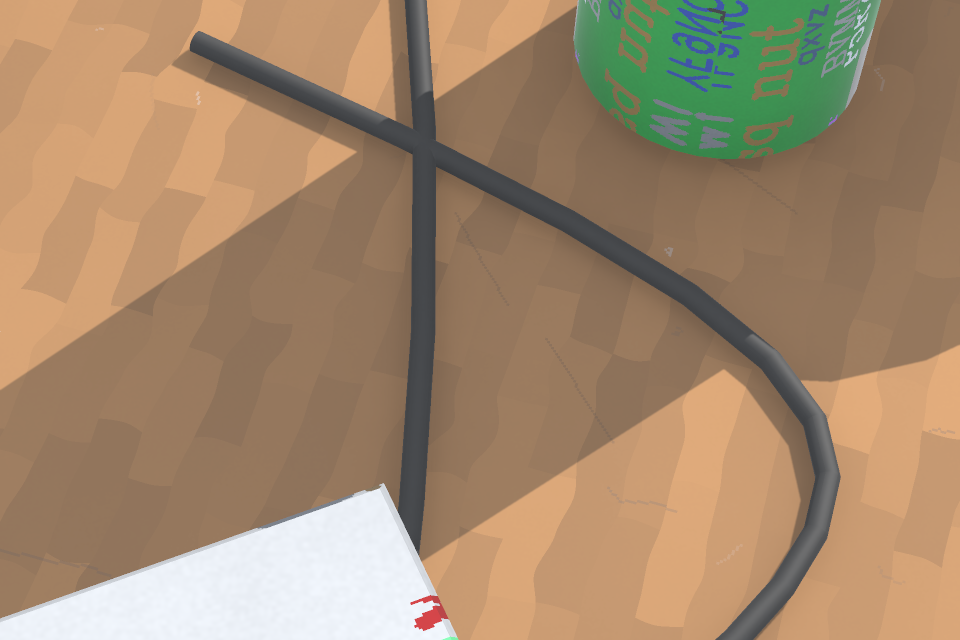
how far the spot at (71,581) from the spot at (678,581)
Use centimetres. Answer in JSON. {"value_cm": 12}
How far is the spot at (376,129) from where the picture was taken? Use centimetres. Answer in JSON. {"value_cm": 52}
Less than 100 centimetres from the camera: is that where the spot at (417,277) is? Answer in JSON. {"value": true}
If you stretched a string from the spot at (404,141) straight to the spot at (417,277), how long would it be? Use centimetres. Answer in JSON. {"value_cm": 4}
